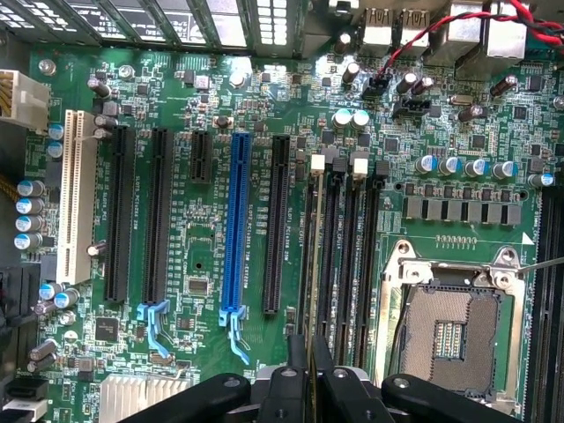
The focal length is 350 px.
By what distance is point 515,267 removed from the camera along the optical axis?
7.24 inches

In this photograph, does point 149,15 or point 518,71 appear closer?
point 149,15

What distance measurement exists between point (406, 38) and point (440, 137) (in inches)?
2.10

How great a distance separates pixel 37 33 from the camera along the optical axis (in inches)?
6.84

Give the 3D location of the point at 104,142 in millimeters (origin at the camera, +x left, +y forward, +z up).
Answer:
(93, 182, 39)

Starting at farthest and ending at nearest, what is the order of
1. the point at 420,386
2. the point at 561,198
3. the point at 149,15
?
the point at 561,198, the point at 149,15, the point at 420,386

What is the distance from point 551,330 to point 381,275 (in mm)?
96

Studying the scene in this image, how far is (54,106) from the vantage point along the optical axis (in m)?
0.183

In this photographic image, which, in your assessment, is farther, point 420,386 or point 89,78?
point 89,78

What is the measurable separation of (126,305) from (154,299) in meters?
0.020

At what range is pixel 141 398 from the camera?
17.9cm

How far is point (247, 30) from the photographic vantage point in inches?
6.23

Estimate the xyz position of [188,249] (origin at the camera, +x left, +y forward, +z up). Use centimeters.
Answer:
(5.0, 18.5, -1.8)

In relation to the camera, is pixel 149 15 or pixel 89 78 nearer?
pixel 149 15

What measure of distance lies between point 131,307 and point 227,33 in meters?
0.149

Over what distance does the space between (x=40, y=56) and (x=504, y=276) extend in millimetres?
272

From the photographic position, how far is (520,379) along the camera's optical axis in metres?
0.186

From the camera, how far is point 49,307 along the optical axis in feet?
0.584

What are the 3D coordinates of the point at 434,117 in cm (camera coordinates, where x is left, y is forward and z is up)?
(-8.1, 18.4, 5.2)

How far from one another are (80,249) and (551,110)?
0.257 meters

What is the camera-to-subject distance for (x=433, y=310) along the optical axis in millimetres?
184

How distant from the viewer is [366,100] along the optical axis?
0.184 meters

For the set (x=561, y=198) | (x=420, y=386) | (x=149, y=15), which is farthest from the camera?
(x=561, y=198)
